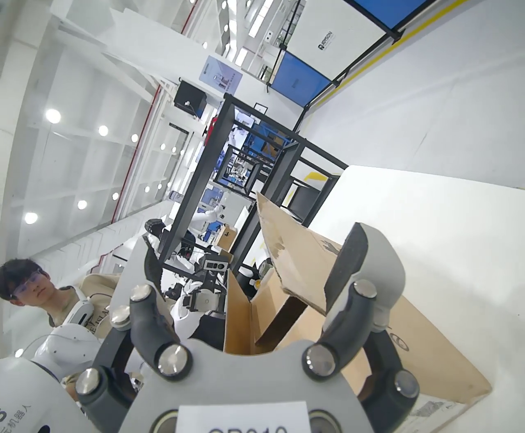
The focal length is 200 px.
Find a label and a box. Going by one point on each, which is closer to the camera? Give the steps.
Label: pixel (288, 417), depth ≈ 4.7 cm
Box: pixel (224, 238), depth ≈ 183.7 cm
Comparison: 4.7 < 183.7
Closer: label
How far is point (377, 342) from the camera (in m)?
0.07
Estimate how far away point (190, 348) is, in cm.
6.2
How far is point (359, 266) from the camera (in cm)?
7.8
